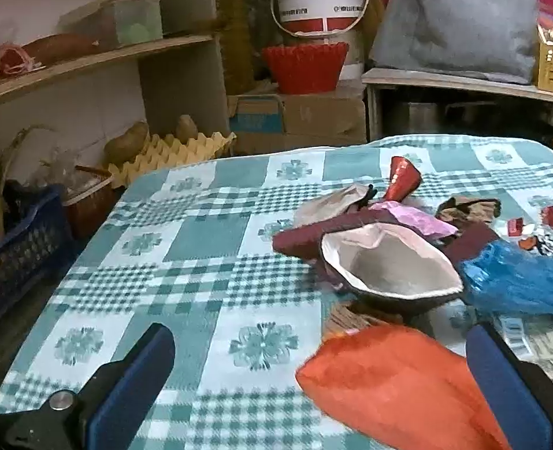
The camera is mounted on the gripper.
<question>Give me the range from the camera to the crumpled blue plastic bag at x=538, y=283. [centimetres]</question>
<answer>17.3 cm</answer>
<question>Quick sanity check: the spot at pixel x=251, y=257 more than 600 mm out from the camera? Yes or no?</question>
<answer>No</answer>
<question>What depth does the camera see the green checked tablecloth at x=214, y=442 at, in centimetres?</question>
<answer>17.9 cm</answer>
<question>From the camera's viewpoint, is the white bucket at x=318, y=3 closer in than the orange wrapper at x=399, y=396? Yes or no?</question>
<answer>No</answer>
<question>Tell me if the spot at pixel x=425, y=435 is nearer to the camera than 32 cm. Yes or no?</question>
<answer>Yes</answer>
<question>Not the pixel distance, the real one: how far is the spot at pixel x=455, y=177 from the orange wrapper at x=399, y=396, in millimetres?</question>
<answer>351 mm</answer>
